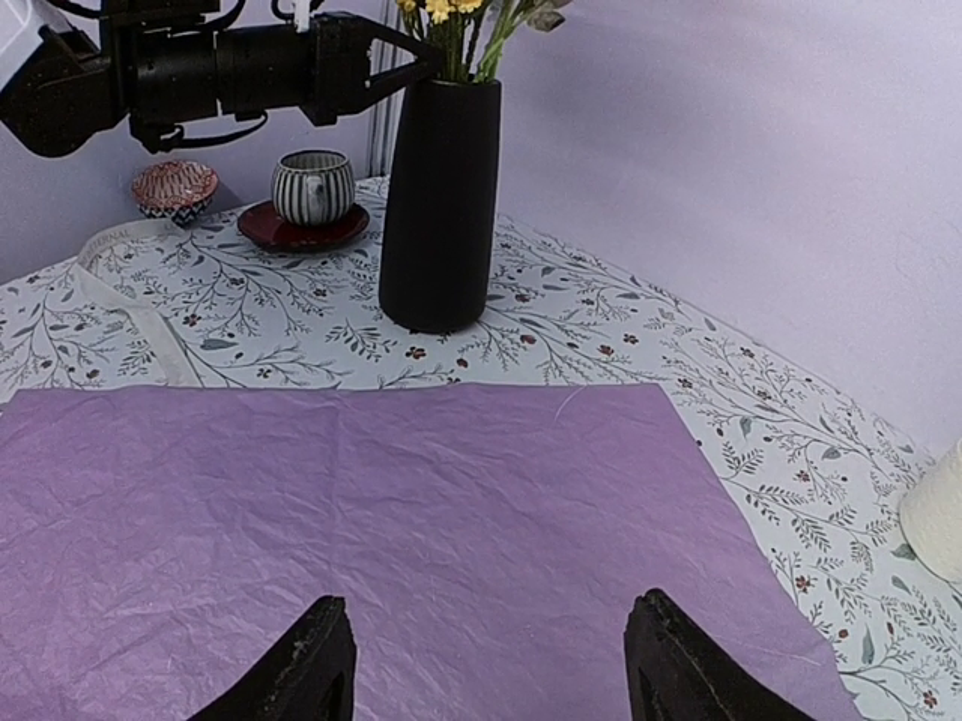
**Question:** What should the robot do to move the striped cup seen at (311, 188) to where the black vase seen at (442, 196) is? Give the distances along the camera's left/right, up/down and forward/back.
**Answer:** Right: 6.0 inches, down: 2.3 inches, back: 5.2 inches

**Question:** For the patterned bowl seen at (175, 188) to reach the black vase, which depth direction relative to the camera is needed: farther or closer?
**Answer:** Closer

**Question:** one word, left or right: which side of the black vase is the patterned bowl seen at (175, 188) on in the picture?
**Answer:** Left

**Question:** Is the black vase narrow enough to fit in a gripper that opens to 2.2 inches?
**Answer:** No

